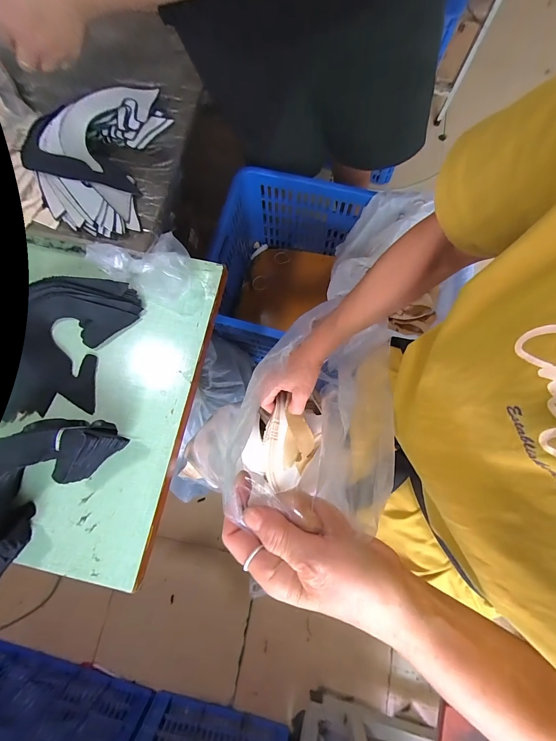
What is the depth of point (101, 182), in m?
0.477
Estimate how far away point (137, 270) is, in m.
0.466
